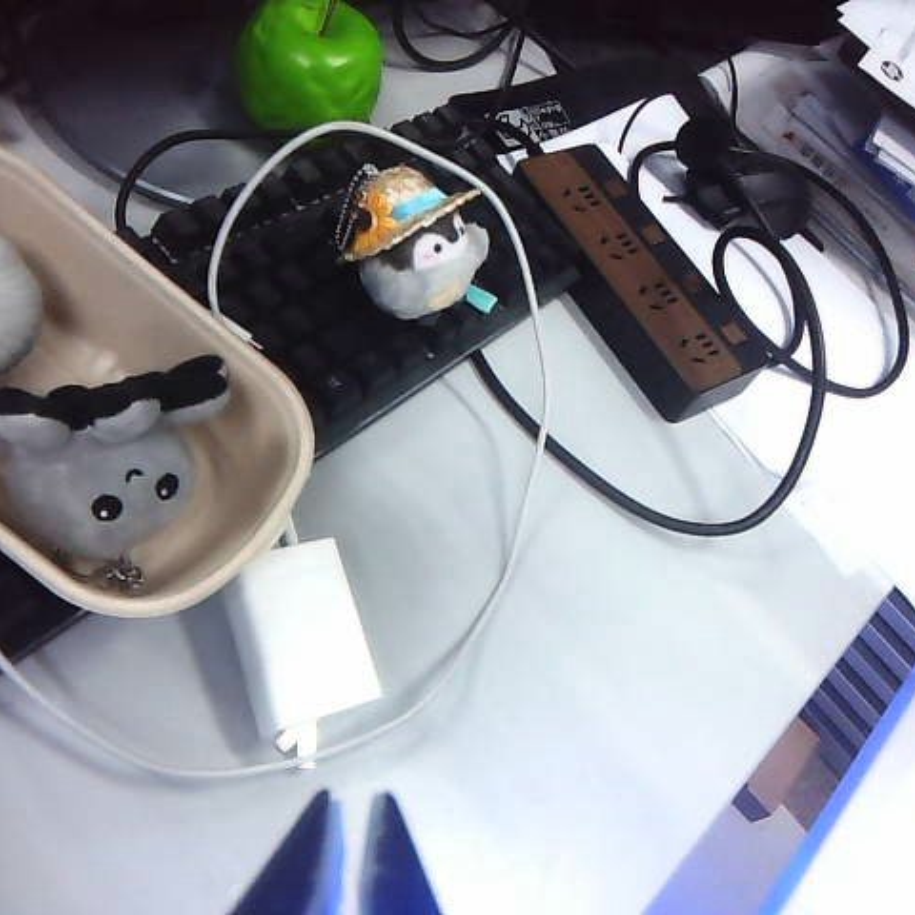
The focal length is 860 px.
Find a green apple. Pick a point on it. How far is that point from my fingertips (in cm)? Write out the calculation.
Where the fingertips would meet: at (354, 806), depth ≈ 9.5 cm
Green apple: at (305, 52), depth ≈ 45.7 cm
Ahead = object depth - fingertip depth = 45.7 - 9.5 = 36.2 cm
Right of the fingertips ≈ -6.1 cm
Down from the fingertips ≈ -25.2 cm
Distance = √(ahead² + right² + down²) = √(36.2² + (-6.1)² + (-25.2)²) = 44.5 cm
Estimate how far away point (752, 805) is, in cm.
40.2
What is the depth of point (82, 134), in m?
0.460
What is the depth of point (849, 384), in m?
0.608
